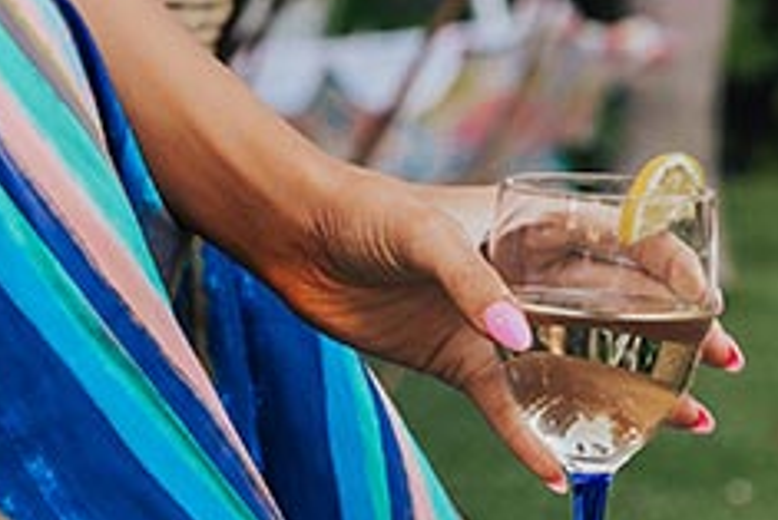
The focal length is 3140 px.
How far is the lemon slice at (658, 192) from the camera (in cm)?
131.2
